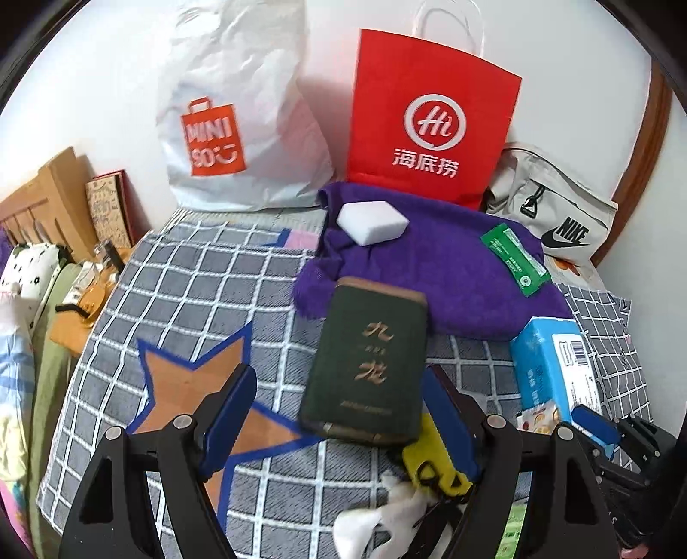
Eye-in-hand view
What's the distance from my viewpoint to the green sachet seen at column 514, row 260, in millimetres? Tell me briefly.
The green sachet seen at column 514, row 260 sits 336 mm from the camera.
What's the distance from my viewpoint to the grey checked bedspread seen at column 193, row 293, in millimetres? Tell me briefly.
The grey checked bedspread seen at column 193, row 293 sits 264 mm from the camera.
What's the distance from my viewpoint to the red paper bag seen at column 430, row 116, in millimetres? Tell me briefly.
The red paper bag seen at column 430, row 116 sits 275 mm from the camera.
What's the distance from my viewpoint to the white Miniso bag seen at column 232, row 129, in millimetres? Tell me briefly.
The white Miniso bag seen at column 232, row 129 sits 231 mm from the camera.
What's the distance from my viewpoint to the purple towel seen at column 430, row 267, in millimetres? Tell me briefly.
The purple towel seen at column 430, row 267 sits 319 mm from the camera.
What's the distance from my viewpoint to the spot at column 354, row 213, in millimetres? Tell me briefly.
The spot at column 354, row 213 sits 301 mm from the camera.
